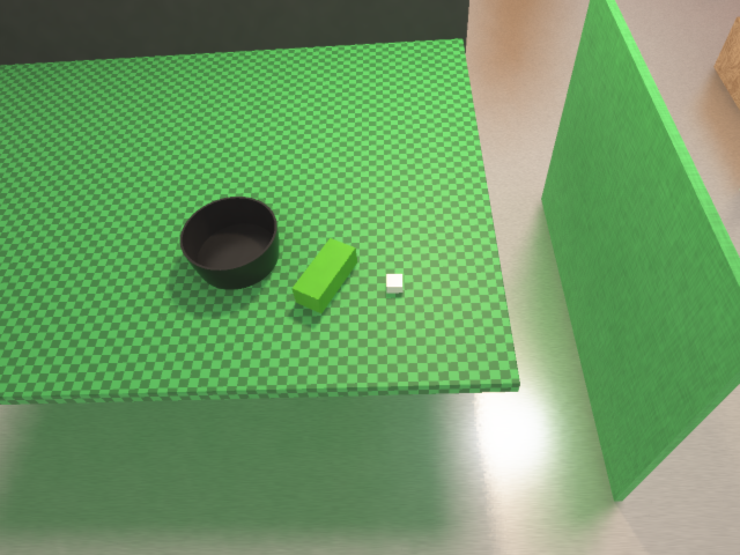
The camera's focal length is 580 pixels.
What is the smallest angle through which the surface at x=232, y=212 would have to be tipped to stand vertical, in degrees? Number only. 8
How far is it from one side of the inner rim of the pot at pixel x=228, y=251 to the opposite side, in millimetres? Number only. 171
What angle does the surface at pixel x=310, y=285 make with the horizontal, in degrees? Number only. 0
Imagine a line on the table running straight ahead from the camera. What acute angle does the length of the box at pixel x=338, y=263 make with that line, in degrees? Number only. 34
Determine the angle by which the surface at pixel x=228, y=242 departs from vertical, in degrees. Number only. 90
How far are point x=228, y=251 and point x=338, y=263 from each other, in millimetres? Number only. 233
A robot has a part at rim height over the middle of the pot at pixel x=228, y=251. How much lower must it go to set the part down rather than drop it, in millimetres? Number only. 64
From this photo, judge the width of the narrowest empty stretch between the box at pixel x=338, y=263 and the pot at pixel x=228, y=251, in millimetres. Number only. 73
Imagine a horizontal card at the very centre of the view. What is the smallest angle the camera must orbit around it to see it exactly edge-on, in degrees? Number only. 53
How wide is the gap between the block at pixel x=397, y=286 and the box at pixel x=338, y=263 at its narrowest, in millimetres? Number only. 69
